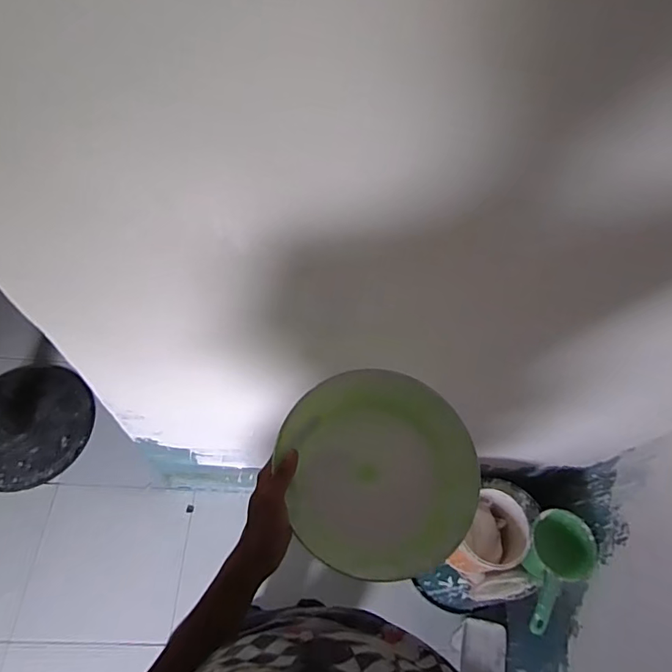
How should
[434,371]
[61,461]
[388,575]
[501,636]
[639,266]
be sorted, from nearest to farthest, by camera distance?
[388,575], [639,266], [434,371], [501,636], [61,461]

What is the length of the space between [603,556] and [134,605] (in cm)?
126.2

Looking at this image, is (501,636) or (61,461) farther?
(61,461)

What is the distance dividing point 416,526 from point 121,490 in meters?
1.30

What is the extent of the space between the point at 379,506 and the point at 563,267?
15.73 inches

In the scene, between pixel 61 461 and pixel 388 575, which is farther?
pixel 61 461

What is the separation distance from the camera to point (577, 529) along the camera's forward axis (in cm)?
108.7

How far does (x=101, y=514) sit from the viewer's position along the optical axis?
150.4 cm

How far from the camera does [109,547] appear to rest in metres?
1.47

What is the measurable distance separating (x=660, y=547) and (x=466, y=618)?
0.69 meters

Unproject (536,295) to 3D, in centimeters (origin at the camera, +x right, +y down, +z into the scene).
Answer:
(29.2, -5.8, 70.3)

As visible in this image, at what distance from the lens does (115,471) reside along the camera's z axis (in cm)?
154.6

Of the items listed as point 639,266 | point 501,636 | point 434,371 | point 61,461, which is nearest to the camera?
point 639,266

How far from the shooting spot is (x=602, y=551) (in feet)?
3.44

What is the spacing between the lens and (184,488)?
59.82 inches

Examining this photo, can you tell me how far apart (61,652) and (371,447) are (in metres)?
1.39

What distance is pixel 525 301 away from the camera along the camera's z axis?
2.361ft

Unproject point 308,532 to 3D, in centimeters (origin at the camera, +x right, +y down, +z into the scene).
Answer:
(-2.7, 20.0, 49.3)

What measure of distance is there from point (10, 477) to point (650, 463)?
172.9 centimetres

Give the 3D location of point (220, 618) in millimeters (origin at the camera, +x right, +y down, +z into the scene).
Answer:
(-113, 276, 473)

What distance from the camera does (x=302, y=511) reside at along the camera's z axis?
50.5 centimetres

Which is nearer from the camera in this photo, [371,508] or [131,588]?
[371,508]

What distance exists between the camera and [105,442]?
1582 millimetres
